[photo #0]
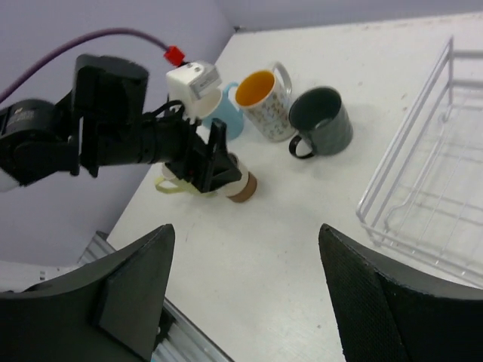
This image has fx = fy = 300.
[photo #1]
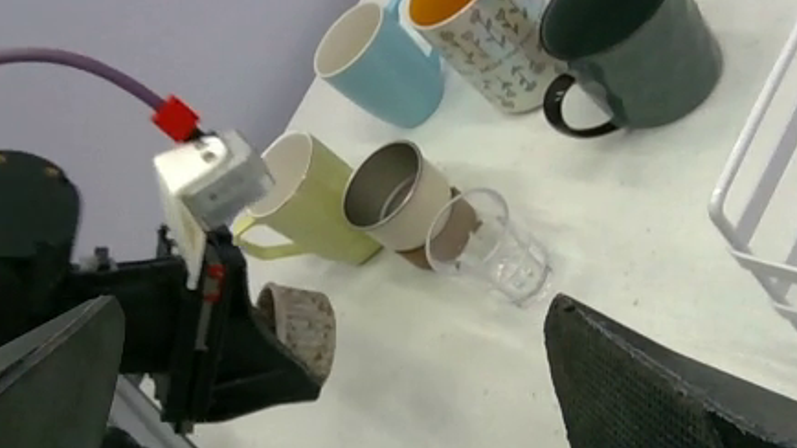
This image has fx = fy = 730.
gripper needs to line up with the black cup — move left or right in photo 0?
right

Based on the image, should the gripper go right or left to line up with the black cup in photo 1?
right

